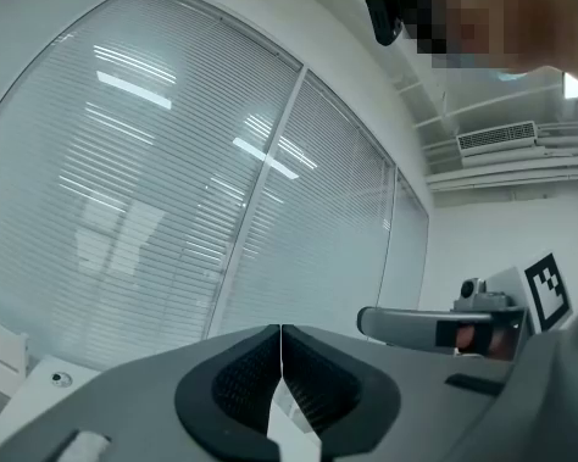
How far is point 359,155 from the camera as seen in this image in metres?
1.162

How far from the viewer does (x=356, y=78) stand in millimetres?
1245

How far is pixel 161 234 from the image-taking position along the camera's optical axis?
50.6 centimetres

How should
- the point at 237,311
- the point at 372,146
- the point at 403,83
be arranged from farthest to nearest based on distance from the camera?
1. the point at 403,83
2. the point at 372,146
3. the point at 237,311

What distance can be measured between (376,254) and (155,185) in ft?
4.267

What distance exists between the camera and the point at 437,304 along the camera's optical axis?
5.699 ft

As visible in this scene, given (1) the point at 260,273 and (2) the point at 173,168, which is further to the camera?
(1) the point at 260,273

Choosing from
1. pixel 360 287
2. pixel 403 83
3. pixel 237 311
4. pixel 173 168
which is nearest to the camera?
pixel 173 168

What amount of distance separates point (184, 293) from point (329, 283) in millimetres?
691

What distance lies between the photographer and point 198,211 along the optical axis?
0.578 m

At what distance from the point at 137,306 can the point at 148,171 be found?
434 millimetres

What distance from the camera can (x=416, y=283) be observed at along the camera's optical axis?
1765mm

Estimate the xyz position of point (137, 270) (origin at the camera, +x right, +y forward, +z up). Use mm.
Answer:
(-465, 455, -119)

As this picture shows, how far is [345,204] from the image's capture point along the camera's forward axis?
1.041 m

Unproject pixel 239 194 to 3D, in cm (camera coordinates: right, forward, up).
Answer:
(-18.4, 66.6, 13.8)

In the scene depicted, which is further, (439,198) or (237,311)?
(439,198)

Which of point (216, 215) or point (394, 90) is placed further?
point (394, 90)

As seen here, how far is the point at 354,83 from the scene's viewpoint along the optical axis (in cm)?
121.3

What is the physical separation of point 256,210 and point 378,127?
1.354 metres

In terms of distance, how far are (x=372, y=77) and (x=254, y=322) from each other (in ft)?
7.338

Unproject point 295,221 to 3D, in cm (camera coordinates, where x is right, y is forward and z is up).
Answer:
(3.0, 81.8, 4.4)

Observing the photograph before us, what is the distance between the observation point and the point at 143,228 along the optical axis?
47.2cm

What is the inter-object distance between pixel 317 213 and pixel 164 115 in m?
0.766
